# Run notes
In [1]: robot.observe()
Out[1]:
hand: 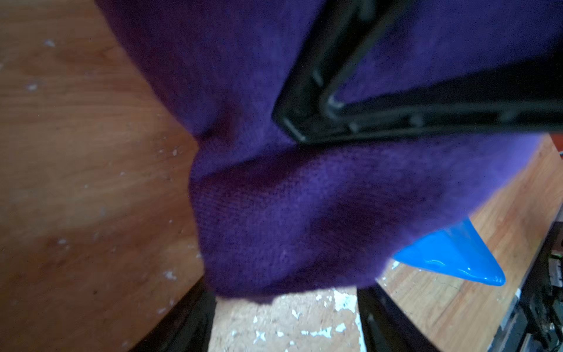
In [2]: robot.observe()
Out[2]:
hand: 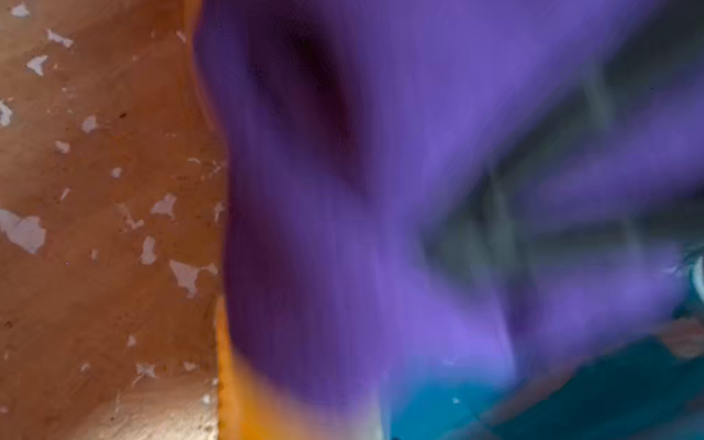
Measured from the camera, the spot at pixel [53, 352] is 132 millimetres away.
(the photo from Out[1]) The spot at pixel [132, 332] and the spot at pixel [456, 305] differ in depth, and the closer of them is the spot at pixel [132, 332].
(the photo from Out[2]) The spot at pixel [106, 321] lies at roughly 141 millimetres from the camera.
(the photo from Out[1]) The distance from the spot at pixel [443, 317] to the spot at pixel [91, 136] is 324 millimetres.
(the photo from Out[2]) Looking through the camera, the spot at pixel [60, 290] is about 135 millimetres away.
